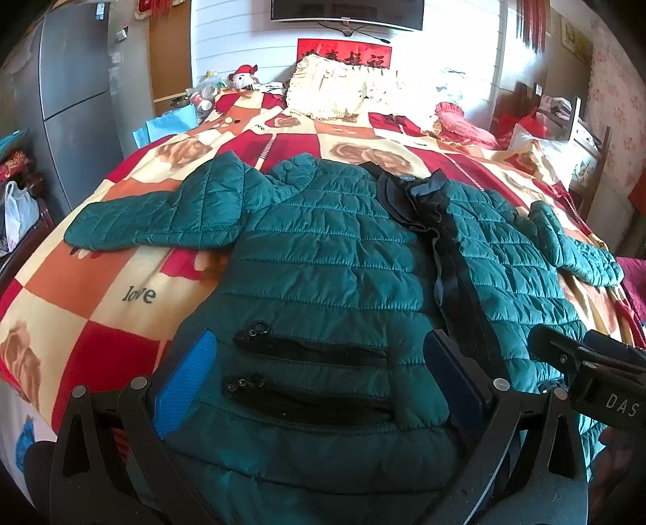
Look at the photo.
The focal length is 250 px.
> The dark green quilted jacket at (331, 250) is how far from the camera? Report lengths in centimeters.
The depth of the dark green quilted jacket at (331, 250) is 24.7 cm.
> How far is the pink cushion at (464, 121) from me, looking through this camera? Report lengths in centimeters.
From the lens, the pink cushion at (464, 121) is about 92.3 cm away.
> distance camera the spot at (269, 378)
Report lengths in centimeters.
Along the camera's viewing axis, the spot at (269, 378) is 15.5 cm out.
> What is the true 3D distance from the dark green quilted jacket at (331, 250) to the spot at (275, 100)? Report lengths in centimeters.
Between the dark green quilted jacket at (331, 250) and the spot at (275, 100), the distance is 96.5 cm.
> How far away from the viewer does the spot at (275, 100) sit? Report lengths in centimeters.
The camera is separated from the spot at (275, 100) by 89.1 cm.
> What distance is there between the pink cushion at (464, 121) and the spot at (269, 378)? Report lengths in centimeters.
The distance of the pink cushion at (464, 121) from the spot at (269, 378) is about 132.6 cm.
> What's the camera depth reading for the spot at (194, 423)? Report lengths in centimeters.
The distance from the camera to the spot at (194, 423) is 12.2 cm.
